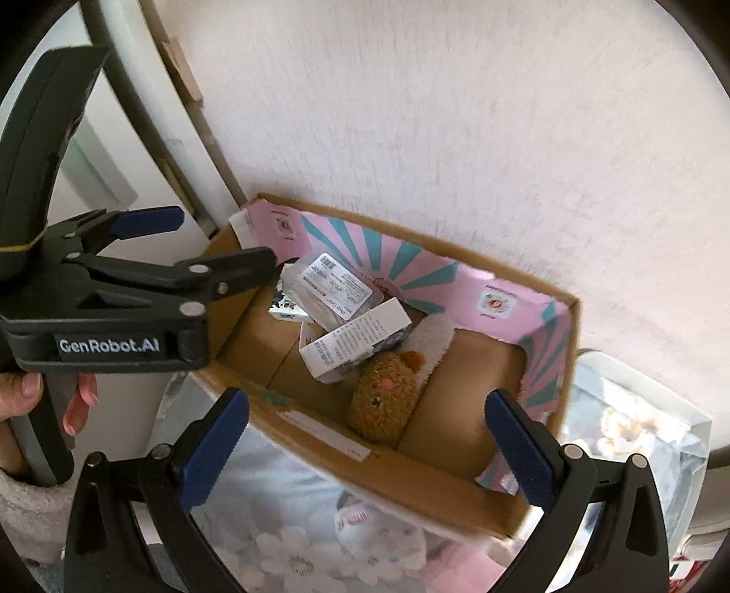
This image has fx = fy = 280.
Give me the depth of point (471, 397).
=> Roughly 0.204 m from the viewpoint.
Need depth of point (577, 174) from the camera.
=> Maybe 0.102 m.
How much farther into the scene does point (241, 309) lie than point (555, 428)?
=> By about 0.141 m.
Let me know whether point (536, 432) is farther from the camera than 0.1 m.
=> No.
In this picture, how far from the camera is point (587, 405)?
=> Around 0.168 m.
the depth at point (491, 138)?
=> Estimated at 0.117 m.
